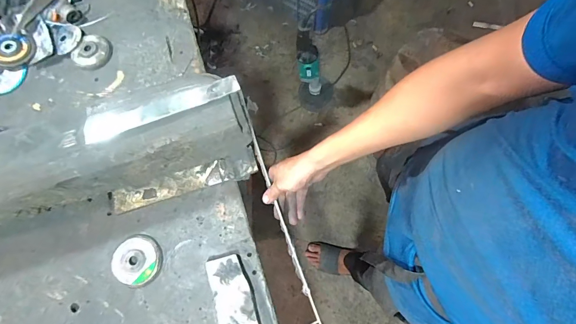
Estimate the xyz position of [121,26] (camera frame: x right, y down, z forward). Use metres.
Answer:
(-0.361, -0.295, 0.719)

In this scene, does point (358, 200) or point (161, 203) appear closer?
point (161, 203)

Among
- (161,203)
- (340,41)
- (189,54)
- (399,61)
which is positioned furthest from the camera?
(340,41)

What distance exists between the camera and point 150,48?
2.325ft

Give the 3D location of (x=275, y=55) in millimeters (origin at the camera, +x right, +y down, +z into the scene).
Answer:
(-68, -567, 1765)

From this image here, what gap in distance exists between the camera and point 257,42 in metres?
1.766

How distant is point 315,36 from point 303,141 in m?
0.603

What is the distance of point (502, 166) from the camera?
282 mm

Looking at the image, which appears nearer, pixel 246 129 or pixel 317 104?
pixel 246 129

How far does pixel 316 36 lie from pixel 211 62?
582 mm

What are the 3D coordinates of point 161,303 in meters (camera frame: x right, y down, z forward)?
(-0.214, 0.239, 0.559)

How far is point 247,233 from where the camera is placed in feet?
1.950

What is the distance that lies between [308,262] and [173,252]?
2.936 ft

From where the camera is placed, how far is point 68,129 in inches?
19.44

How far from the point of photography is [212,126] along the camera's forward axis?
0.510 metres

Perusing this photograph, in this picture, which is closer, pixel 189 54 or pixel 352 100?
pixel 189 54

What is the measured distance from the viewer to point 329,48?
69.65 inches

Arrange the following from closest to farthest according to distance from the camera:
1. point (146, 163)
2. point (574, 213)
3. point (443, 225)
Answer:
point (574, 213) → point (443, 225) → point (146, 163)

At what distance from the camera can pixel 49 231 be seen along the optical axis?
593 millimetres

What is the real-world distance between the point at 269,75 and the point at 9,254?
4.465 ft

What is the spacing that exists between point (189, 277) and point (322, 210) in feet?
3.224

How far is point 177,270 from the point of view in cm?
57.4

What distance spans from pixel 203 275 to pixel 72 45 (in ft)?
1.829
